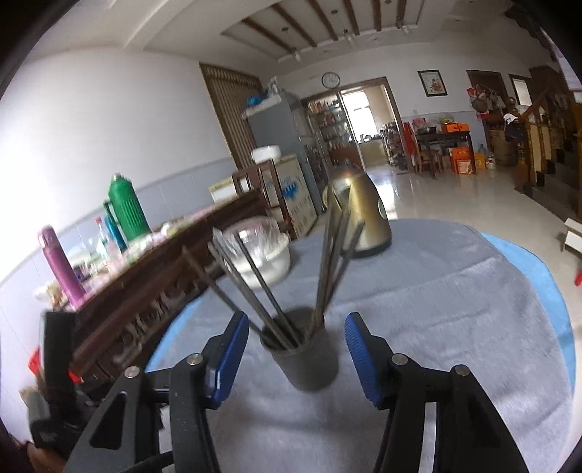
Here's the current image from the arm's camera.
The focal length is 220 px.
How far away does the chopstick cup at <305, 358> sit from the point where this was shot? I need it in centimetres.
22.8
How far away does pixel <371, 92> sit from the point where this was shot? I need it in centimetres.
345.0
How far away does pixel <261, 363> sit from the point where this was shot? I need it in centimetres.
34.7
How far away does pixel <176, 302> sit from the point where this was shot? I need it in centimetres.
57.8
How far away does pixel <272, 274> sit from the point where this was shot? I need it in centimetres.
54.2
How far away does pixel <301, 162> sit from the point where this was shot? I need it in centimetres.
275.6
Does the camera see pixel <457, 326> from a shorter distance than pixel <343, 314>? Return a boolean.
True
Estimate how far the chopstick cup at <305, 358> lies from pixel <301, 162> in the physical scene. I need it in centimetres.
286.5
